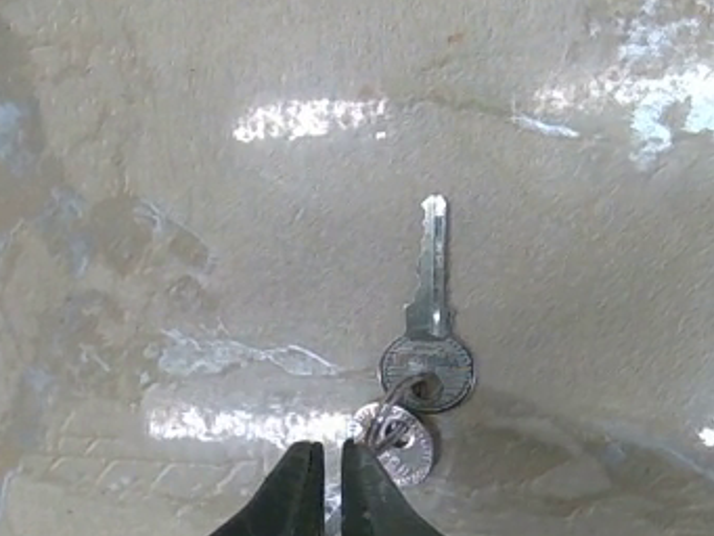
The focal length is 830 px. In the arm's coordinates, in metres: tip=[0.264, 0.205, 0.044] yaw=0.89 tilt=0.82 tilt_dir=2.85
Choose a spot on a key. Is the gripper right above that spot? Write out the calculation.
Key: pixel (430, 354)
Spot straight below the gripper: (387, 425)
Error right in the image ~ 0.009 m
Error up in the image ~ 0.015 m
Image right, in the arm's axes = (cos(yaw), sin(yaw)) = (cos(0.89), sin(0.89)) = (0.629, 0.777)
Image up, in the arm's axes = (-sin(yaw), cos(yaw)) = (-0.777, 0.629)
Move = error right * image right + error up * image up = 0.009 * (0.629, 0.777) + 0.015 * (-0.777, 0.629) = (-0.006, 0.016) m
New position = tip + move = (0.264, 0.205) + (-0.006, 0.016) = (0.258, 0.221) m
Distance to move = sqrt((-0.006)**2 + 0.016**2) = 0.017 m
Lined up (within 0.02 m)? 0.017 < 0.02, so yes
